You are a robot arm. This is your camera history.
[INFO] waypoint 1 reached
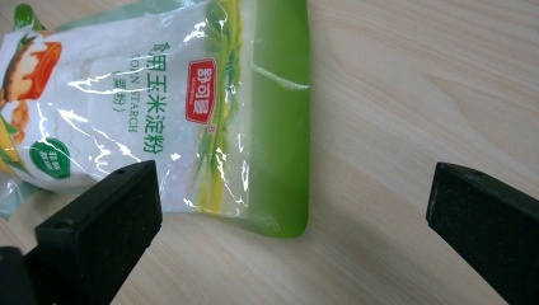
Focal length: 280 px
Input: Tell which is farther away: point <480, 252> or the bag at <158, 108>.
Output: the bag at <158, 108>
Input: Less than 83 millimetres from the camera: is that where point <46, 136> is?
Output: no
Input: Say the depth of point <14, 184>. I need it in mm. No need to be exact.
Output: about 181 millimetres
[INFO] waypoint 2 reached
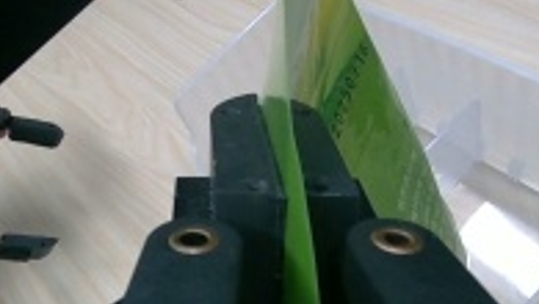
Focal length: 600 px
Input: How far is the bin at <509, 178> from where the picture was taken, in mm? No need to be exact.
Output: about 388 millimetres
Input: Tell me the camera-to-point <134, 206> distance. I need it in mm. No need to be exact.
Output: about 472 millimetres
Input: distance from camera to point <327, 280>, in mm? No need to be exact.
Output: about 85 millimetres
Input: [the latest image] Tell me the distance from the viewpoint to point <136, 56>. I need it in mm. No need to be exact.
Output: about 573 millimetres
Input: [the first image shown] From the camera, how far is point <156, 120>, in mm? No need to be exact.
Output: about 160 millimetres
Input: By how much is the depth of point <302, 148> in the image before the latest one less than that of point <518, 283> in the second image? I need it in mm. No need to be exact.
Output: 203 millimetres
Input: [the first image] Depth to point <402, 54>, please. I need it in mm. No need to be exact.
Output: about 170 millimetres
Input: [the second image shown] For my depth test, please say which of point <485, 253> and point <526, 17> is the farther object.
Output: point <526, 17>
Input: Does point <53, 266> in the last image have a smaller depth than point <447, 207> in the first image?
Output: no
